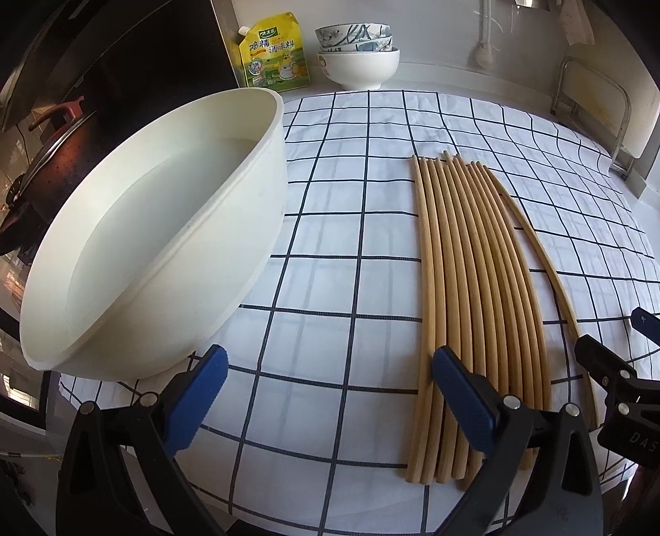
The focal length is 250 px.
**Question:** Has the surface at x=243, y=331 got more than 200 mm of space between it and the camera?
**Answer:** no

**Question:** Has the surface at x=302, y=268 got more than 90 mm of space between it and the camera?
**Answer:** yes

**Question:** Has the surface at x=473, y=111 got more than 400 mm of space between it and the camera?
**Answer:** no

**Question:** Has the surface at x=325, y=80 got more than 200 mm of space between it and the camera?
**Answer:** yes

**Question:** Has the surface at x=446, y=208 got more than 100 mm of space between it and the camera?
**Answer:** yes

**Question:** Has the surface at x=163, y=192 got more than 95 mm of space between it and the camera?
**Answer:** yes

